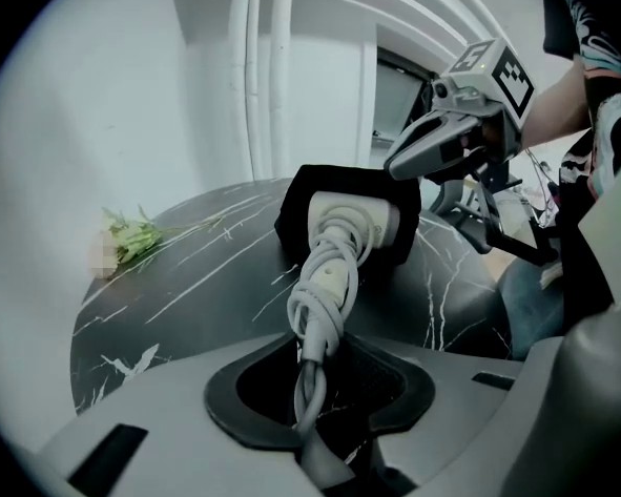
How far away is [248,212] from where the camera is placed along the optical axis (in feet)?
1.092

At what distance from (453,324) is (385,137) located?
6.307 feet

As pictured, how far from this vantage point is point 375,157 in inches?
50.43

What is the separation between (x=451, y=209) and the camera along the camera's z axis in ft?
3.016

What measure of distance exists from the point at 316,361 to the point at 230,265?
0.165m

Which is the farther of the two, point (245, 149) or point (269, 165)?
point (269, 165)

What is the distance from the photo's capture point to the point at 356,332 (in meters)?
0.127

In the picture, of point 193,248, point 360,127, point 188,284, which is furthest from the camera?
point 360,127

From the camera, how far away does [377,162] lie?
1.320 metres

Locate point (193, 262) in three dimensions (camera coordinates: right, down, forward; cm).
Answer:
(-17.2, 1.9, 20.3)

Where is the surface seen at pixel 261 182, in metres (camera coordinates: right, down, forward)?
(-0.185, -0.250, 0.561)

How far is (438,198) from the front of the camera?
992 millimetres

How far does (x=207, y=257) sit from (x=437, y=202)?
1413 millimetres

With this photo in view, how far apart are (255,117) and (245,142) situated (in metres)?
0.125

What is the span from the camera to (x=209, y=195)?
45.6 centimetres

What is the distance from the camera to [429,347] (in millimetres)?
107

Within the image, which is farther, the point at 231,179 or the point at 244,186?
the point at 231,179
